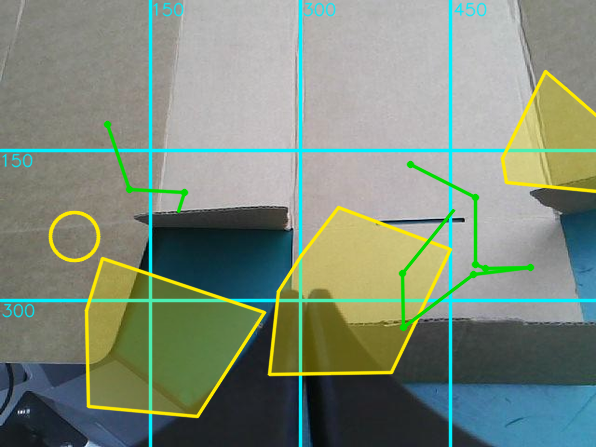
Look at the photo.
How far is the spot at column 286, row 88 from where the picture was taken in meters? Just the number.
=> 0.373
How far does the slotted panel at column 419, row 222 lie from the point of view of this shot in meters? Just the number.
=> 0.324
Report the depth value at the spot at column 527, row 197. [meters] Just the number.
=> 0.318
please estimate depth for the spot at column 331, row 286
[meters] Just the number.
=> 0.314
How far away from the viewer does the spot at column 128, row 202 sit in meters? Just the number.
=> 0.358
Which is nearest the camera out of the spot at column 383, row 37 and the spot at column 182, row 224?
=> spot at column 182, row 224
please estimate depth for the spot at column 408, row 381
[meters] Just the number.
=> 0.288
